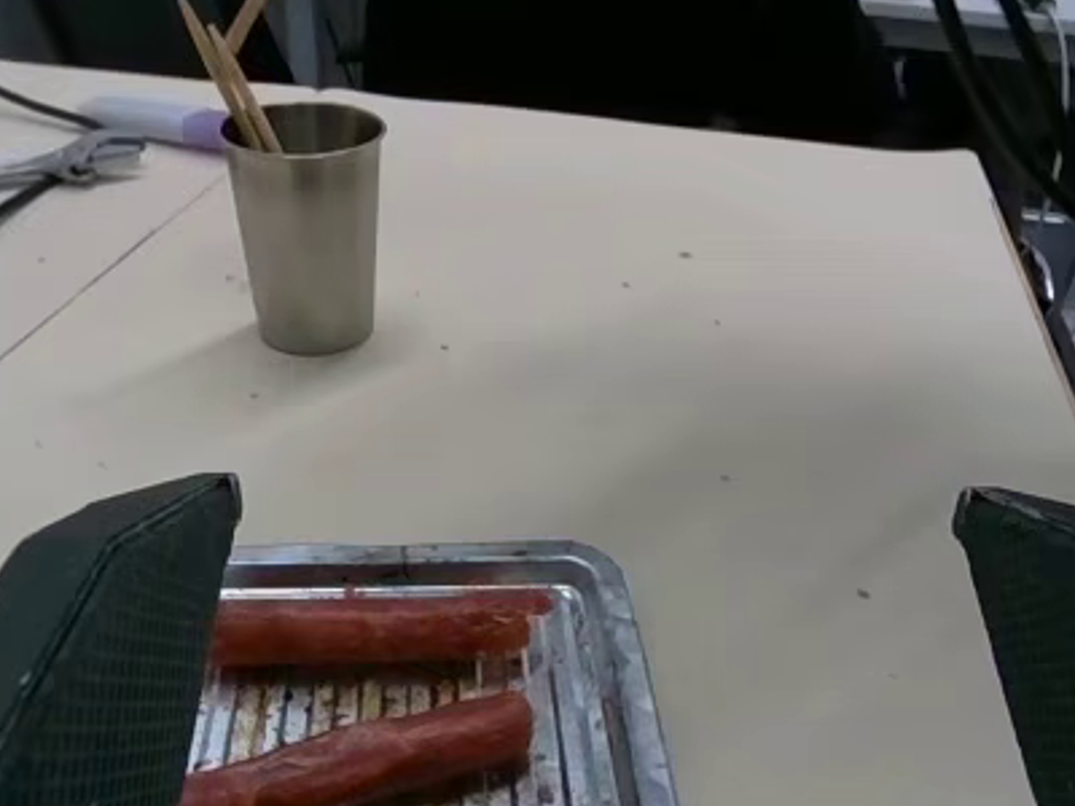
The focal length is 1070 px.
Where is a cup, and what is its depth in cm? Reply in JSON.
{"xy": [307, 194], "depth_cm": 38.6}
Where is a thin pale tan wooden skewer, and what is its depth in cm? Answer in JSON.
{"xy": [224, 57], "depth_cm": 38.8}
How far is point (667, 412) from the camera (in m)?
0.396
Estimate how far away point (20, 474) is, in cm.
34.6
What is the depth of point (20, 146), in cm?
59.5
